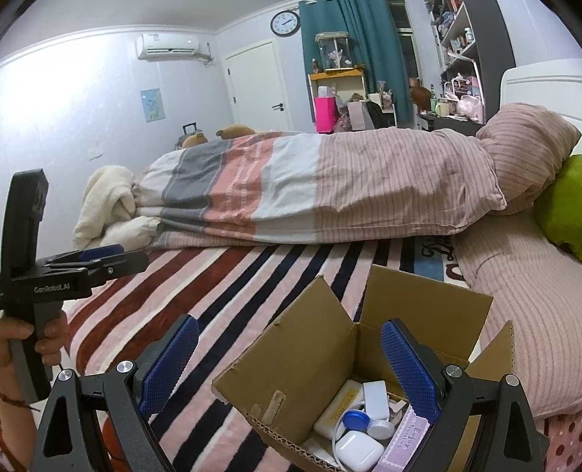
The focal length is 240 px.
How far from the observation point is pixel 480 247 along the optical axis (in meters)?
0.379

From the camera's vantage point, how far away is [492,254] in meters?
0.338

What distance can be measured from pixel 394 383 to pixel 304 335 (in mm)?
157

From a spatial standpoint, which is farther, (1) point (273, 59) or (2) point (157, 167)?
(1) point (273, 59)

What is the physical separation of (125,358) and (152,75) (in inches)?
118.54

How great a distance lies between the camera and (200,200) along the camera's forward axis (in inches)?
26.17

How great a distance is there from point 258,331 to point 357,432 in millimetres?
239

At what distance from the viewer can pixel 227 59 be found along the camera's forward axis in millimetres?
2800

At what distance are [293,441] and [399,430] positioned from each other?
117 mm

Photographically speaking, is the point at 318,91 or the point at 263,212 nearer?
the point at 263,212

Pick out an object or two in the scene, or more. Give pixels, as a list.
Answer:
- purple box [400,450]

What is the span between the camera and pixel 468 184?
35.6cm

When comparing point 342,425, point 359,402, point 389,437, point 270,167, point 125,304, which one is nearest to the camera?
point 389,437

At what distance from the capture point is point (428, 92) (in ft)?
5.387

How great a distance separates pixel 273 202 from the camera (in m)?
0.594

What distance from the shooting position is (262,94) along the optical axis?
9.650 feet

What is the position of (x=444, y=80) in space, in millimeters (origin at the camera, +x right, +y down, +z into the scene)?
(1650, -1722, 1773)

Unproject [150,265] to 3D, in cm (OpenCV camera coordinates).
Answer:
(-42.0, 8.2, 62.4)
